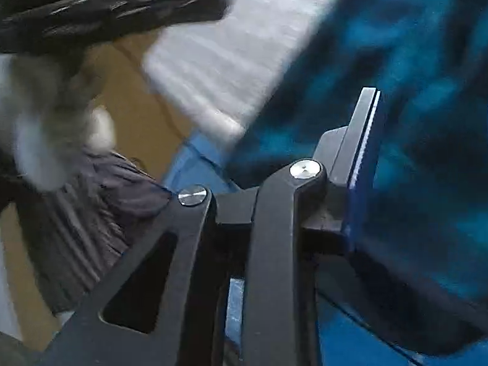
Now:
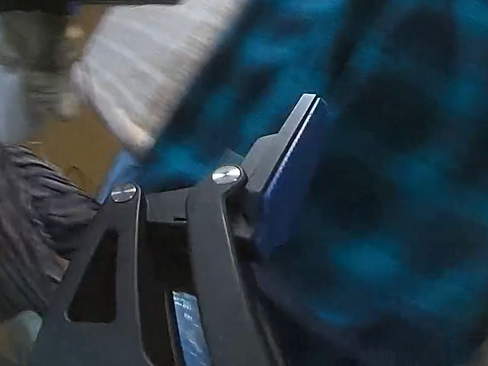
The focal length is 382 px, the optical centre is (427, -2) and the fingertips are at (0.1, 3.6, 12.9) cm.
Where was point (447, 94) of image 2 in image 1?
out of view
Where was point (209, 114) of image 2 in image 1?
[309, 97]
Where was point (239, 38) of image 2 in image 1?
[338, 22]
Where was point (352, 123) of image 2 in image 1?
[472, 97]
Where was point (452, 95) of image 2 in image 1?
out of view
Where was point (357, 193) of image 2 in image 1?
[477, 165]
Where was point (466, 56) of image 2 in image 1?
out of view
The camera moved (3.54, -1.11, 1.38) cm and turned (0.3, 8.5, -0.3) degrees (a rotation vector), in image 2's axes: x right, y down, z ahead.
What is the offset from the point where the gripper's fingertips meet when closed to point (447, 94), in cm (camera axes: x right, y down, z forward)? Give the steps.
Same point in image 1: out of view, so can't triangulate
Estimated depth ~ 20.9 cm
Right of the camera = (x - centre x) * depth / focal length = (447 - 427) * 20.9 / 382 = 1.1 cm
Down from the camera = (y - centre y) * depth / focal length = (94 - (-2)) * 20.9 / 382 = 5.3 cm
Offset = (right, down, depth) - fingertips = (1.1, 5.3, 20.9) - (0.1, 3.6, 12.9) = (1.0, 1.7, 8.0) cm
Between the fingers? no
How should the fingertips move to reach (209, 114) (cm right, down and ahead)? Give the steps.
Same point in image 1: (309, 97)
Lens distortion: too large to triangulate
Estimated depth ~ 23.8 cm
Right of the camera ~ -16.1 cm
Down from the camera ~ 8.5 cm
Offset = (right, down, depth) - fingertips = (-16.1, 8.5, 23.8) - (0.1, 3.6, 12.9) = (-16.2, 4.9, 10.9) cm
Between the fingers? no
